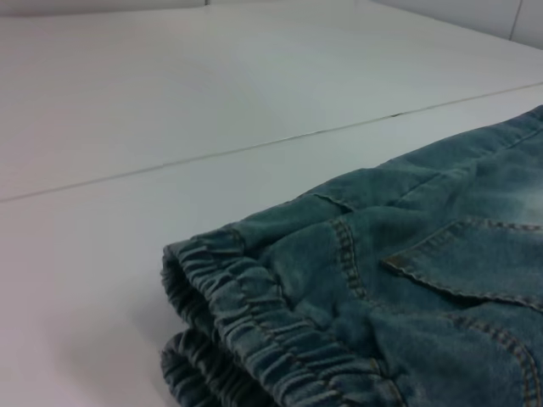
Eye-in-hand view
**From this vantage point, how far off is pixel 442,20 in millimetres?**
1088 millimetres

**From this vantage point, how far off is pixel 24,49 in millimetres?**
699 millimetres

**From this vantage point, how far off is pixel 71,194 in millimetres?**
387 millimetres

**From this vantage point, how far off is pixel 266,145 in millimetres?**
489 millimetres

**From this vantage point, how far off is pixel 221,355 in millimetres?**
245 millimetres

**From this vantage point, how far off is pixel 241,13 in millimetres?**
1003 millimetres

**Is pixel 270,153 in excess of 200 millimetres from the lens? True or false?**
True

